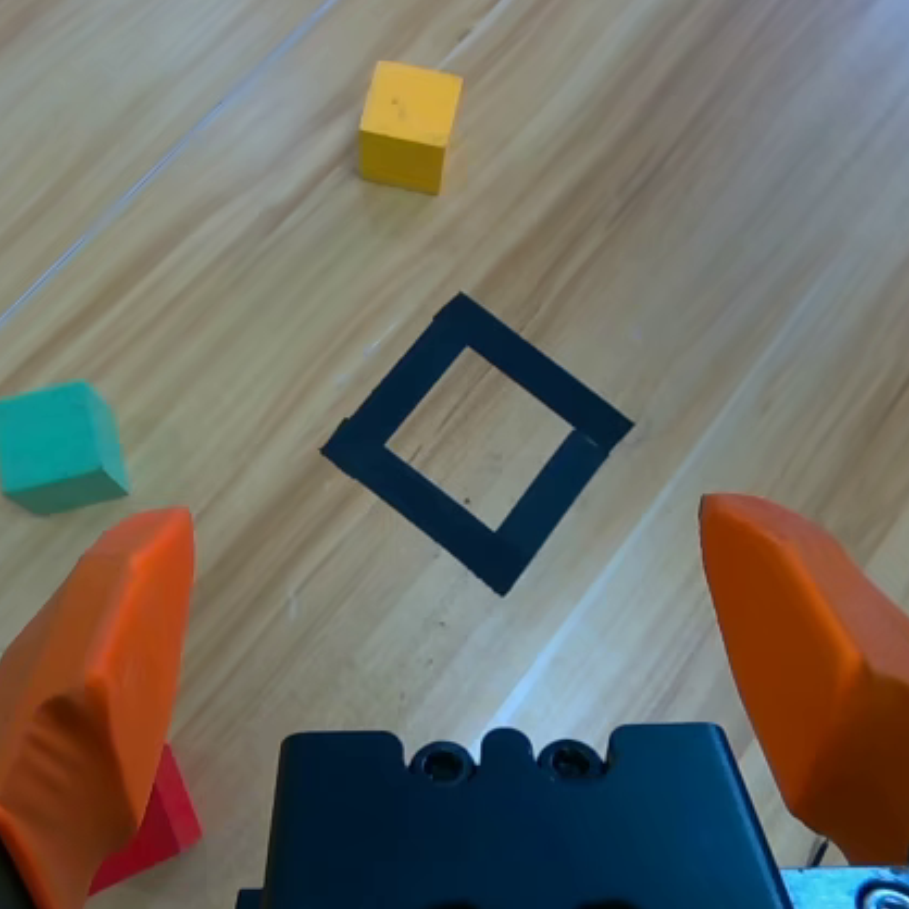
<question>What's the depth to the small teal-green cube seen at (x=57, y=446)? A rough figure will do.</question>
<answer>337 mm</answer>
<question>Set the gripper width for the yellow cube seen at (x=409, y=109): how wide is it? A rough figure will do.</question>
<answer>41 mm</answer>
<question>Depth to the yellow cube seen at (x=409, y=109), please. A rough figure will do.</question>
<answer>383 mm</answer>
